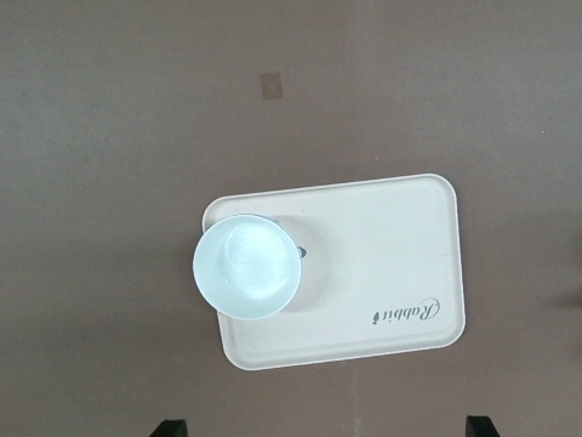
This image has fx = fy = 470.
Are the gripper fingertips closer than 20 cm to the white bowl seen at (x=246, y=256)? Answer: no
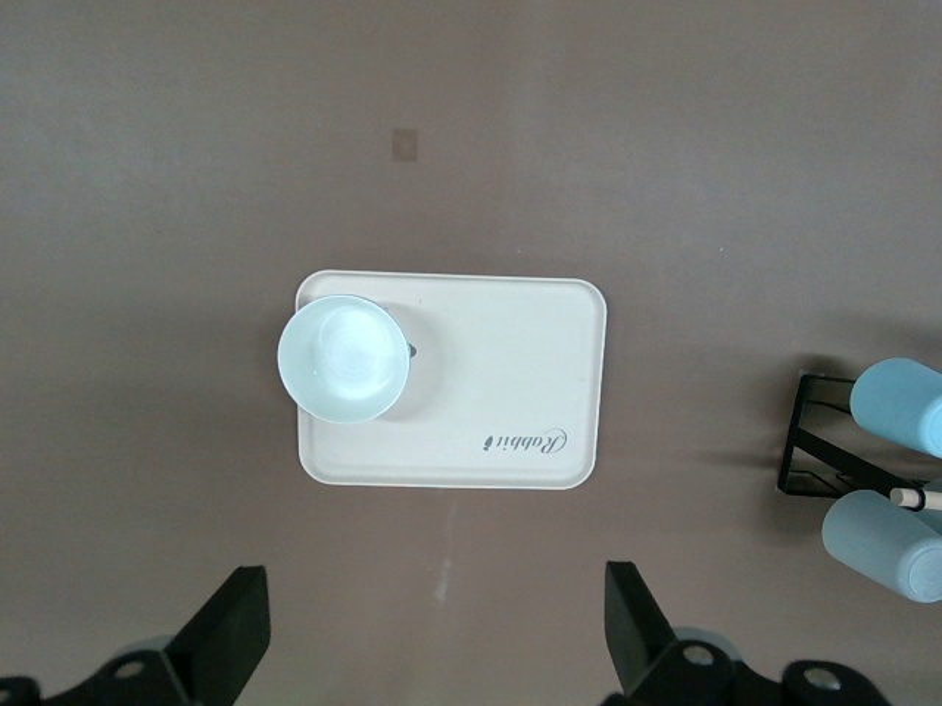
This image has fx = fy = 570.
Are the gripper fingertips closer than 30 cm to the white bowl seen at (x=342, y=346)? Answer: no
